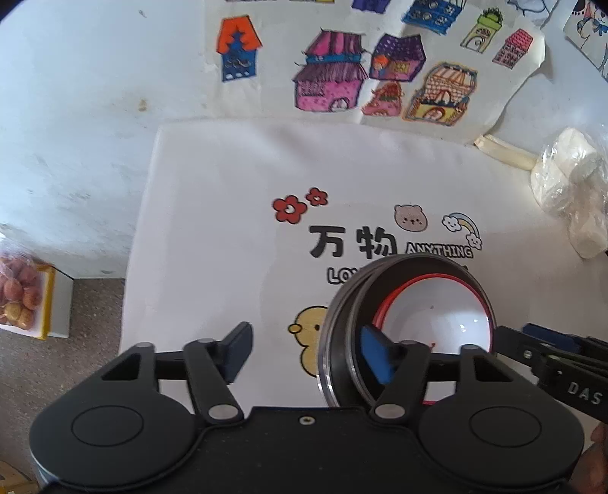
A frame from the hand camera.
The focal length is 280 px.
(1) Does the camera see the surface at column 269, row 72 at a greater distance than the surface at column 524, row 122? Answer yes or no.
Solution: No.
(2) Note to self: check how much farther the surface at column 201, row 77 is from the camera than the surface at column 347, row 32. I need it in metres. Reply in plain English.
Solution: Just about 0.036 metres.
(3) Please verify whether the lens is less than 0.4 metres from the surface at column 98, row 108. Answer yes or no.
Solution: Yes.
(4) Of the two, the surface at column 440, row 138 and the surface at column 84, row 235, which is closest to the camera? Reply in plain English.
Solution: The nearer one is the surface at column 440, row 138.
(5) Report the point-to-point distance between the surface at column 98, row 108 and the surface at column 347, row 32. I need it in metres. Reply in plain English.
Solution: The distance is about 0.296 metres.
